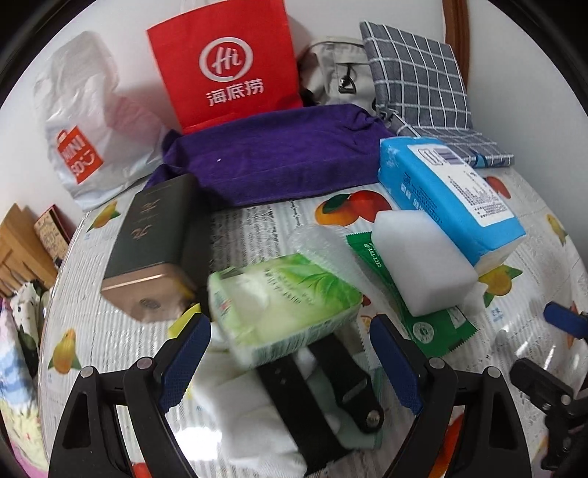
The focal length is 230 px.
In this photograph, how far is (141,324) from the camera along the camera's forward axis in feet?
0.57

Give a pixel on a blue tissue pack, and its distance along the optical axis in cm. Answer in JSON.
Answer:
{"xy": [448, 198], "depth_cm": 14.2}

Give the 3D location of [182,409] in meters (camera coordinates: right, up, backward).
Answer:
(-0.081, -0.115, -0.126)

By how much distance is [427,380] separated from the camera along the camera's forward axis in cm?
6.0

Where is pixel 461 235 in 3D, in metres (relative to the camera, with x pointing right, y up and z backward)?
(0.124, 0.015, -0.129)

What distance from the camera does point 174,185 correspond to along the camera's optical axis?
7.31 inches

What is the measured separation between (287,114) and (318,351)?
37.5 centimetres

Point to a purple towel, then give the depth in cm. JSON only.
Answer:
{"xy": [276, 161], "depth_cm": 28.9}

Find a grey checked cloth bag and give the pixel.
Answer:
(415, 74)

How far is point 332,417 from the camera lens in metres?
0.10

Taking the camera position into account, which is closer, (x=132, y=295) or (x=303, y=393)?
(x=303, y=393)

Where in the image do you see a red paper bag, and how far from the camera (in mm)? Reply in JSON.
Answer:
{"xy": [228, 66], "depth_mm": 260}

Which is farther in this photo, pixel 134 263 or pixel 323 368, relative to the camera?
pixel 134 263

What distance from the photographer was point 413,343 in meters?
0.08

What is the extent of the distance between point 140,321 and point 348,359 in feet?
0.58

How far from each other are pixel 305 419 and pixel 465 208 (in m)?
0.18

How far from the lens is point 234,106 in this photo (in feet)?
1.06

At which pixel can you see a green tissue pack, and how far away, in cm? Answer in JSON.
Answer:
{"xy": [283, 305], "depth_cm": 11.0}

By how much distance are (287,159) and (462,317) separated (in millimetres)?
271

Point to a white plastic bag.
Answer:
(85, 121)

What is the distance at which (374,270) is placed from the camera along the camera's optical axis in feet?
0.54

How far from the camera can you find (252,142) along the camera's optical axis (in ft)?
1.11

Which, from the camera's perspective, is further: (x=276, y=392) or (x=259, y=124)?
(x=259, y=124)
